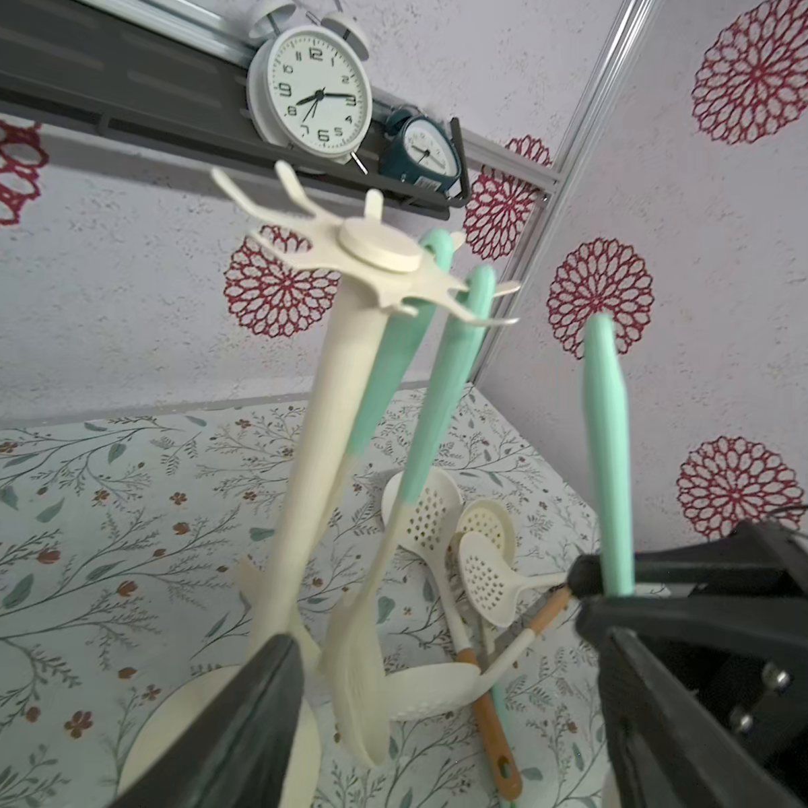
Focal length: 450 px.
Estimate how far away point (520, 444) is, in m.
0.871
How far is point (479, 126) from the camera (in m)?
0.660
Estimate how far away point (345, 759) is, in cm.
38.2
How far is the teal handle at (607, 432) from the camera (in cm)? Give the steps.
Physical size ≈ 9.4 cm
Opposite edges: (599, 313), (619, 595)
Size in the image = sqrt((619 - 599)^2 + (595 - 313)^2) = 283 px
Distance = focal length * physical size / size in the image = 450 * 9.4 / 283 = 14.9 cm
